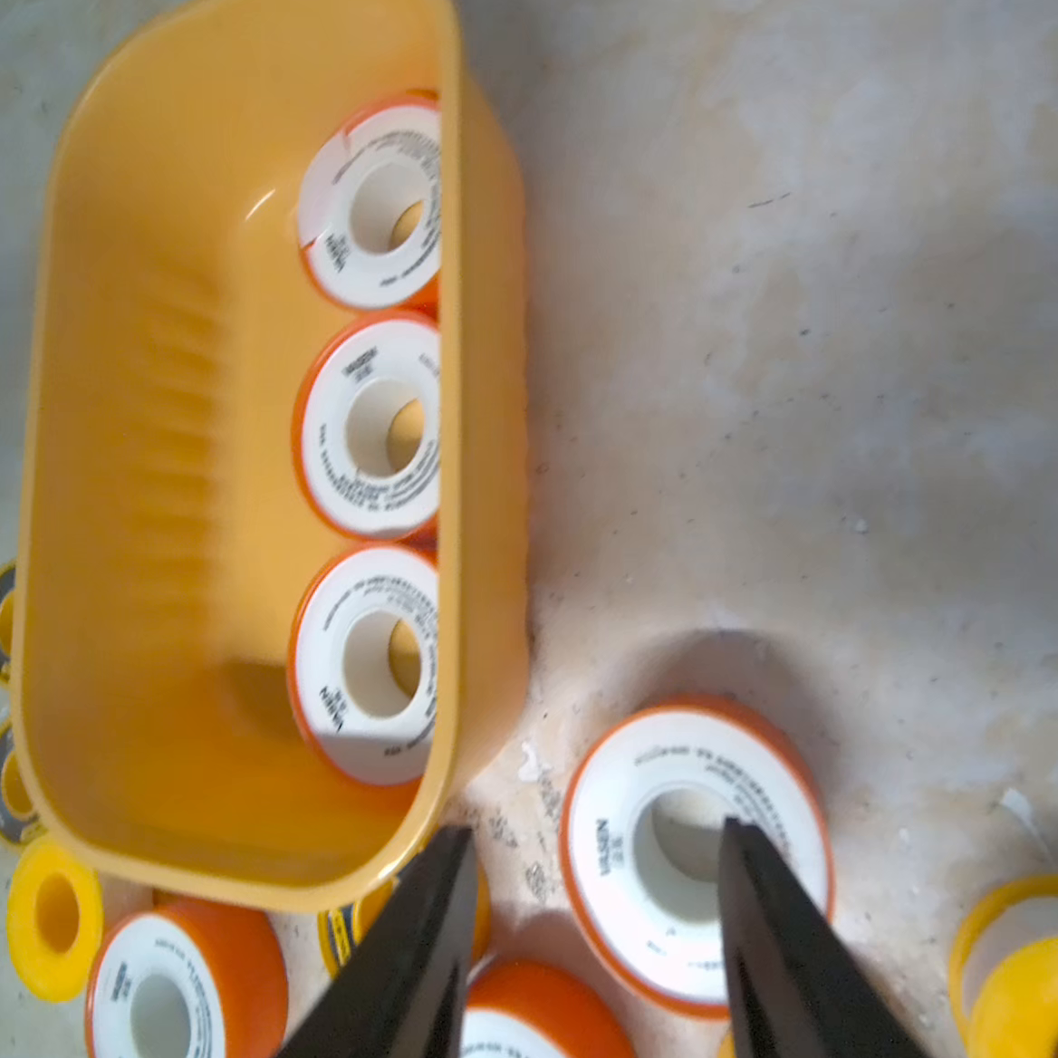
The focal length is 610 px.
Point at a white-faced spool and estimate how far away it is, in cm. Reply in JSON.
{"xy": [372, 177], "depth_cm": 21.2}
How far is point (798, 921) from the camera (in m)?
0.073
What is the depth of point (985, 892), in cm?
15.4
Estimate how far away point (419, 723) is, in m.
0.183
